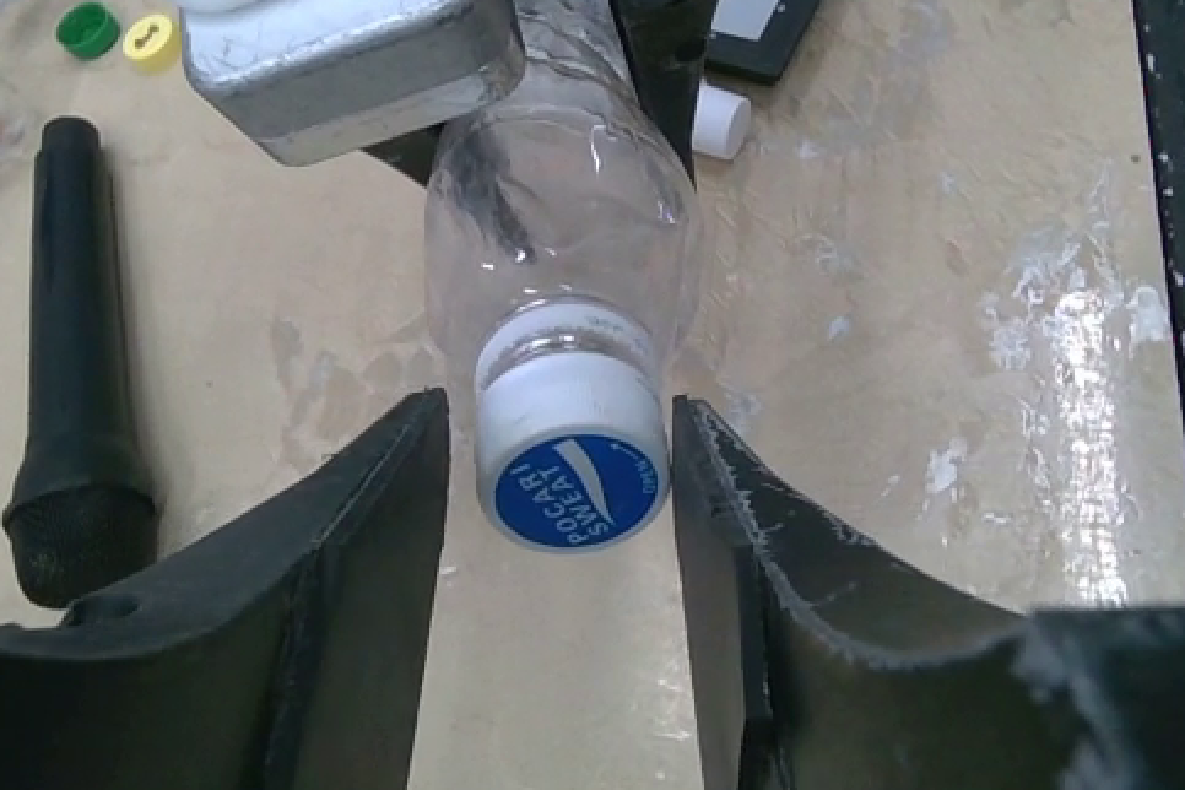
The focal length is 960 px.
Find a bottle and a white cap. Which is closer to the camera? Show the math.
Bottle: at (563, 222), depth: about 17.0 cm
White cap: at (722, 123), depth: about 36.4 cm
Compare the depths: 17.0 < 36.4
Closer: bottle
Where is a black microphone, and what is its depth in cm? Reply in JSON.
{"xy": [84, 513], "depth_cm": 33.3}
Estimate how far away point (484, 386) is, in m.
0.16
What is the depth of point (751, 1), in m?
0.39
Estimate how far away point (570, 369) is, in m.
0.15
